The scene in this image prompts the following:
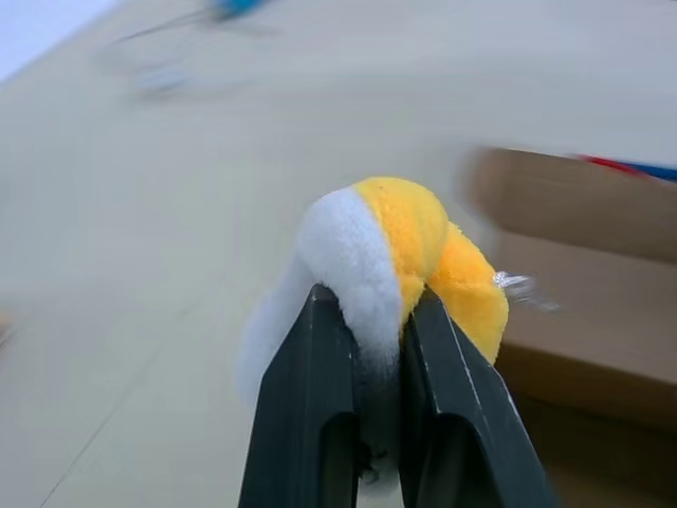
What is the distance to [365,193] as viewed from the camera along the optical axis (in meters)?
0.087

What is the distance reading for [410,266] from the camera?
0.076 metres

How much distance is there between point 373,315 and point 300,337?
0.012 meters

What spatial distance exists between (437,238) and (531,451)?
0.043 meters

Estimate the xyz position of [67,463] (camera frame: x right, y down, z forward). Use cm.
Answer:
(-16.2, 12.5, 24.7)

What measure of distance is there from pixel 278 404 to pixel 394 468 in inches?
1.08

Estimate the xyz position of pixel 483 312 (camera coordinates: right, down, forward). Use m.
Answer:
(0.033, 0.013, 0.095)

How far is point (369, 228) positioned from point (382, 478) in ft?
0.146

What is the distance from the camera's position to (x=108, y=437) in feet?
0.829

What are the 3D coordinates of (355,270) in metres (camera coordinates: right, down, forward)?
(0.003, 0.002, 0.072)

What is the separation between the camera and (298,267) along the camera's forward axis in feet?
0.288

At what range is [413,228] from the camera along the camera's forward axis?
8.1cm

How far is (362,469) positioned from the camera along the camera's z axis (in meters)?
0.071

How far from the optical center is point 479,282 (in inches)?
3.71

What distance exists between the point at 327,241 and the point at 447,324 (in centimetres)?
2.7

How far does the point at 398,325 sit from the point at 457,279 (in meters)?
0.029

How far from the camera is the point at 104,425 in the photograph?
257mm

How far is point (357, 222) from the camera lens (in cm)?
7.9
